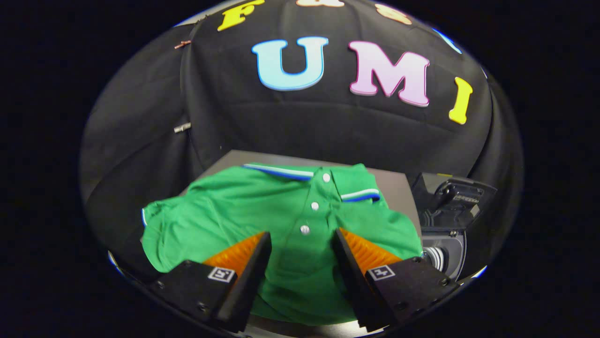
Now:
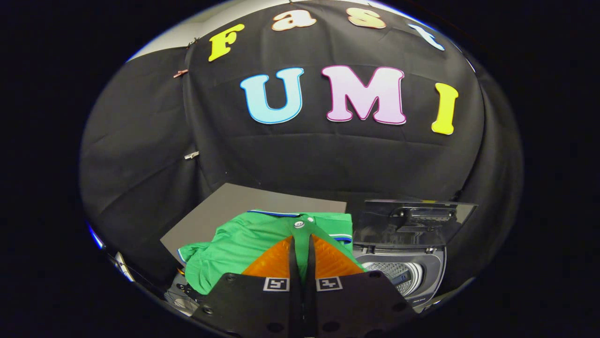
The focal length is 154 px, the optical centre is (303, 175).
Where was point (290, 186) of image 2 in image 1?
hidden
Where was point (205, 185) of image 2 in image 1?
[196, 162]
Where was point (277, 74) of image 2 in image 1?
[298, 41]
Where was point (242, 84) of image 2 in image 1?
[254, 49]
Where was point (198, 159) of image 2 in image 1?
[189, 132]
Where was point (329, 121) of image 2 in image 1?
[352, 93]
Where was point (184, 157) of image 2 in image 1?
[174, 130]
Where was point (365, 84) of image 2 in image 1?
[393, 63]
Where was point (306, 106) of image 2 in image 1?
[327, 75]
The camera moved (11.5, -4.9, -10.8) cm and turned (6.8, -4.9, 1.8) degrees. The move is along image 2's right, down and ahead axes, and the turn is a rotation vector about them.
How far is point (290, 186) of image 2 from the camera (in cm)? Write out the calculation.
Match in image 1: hidden, so can't triangulate
Estimated depth ≈ 91.2 cm
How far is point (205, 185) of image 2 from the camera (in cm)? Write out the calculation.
Match in image 1: (196, 162)
Lens distortion: too large to triangulate
Estimated depth ≈ 89.2 cm
